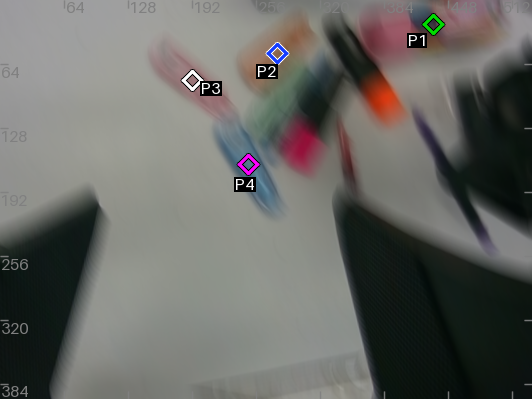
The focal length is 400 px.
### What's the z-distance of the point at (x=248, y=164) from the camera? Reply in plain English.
Looks like 34.8 cm.

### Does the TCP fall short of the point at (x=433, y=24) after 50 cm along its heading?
No.

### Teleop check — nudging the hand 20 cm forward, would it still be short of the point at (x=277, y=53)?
Yes.

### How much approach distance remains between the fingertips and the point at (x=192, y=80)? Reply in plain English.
21.0 cm along the approach axis.

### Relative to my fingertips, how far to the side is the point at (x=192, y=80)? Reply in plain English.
Close to 2.9 cm left.

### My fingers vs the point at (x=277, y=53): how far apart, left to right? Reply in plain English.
That's 4.9 cm right.

